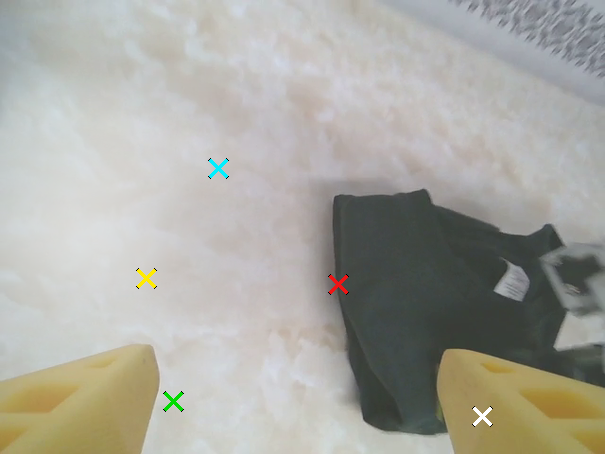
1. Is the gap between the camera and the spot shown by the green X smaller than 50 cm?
yes
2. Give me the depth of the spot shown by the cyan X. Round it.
Around 29 cm.
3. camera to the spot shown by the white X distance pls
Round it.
Its depth is about 7 cm.
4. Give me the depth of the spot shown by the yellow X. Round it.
Roughly 23 cm from the viewpoint.
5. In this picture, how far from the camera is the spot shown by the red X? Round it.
It's 27 cm away.
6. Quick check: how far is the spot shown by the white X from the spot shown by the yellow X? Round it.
Somewhere around 21 cm.
